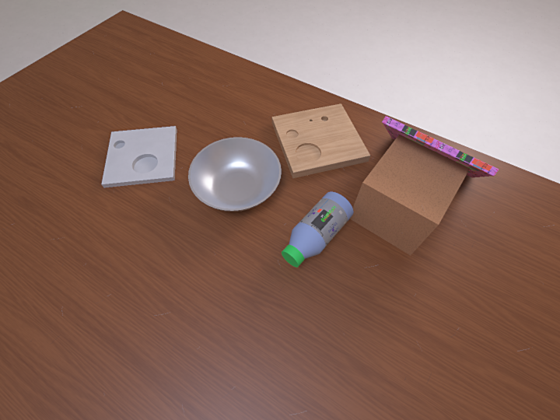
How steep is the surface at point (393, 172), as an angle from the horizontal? 0 degrees.
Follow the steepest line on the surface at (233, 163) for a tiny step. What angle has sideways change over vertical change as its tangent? 53 degrees.
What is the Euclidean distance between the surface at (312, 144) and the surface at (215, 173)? 17.4 centimeters.
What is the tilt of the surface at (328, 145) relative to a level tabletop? 0 degrees.
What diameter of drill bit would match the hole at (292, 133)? 2.2 centimeters.
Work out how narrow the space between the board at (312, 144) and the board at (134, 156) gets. 17.7 centimeters.
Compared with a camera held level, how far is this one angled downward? 59 degrees.
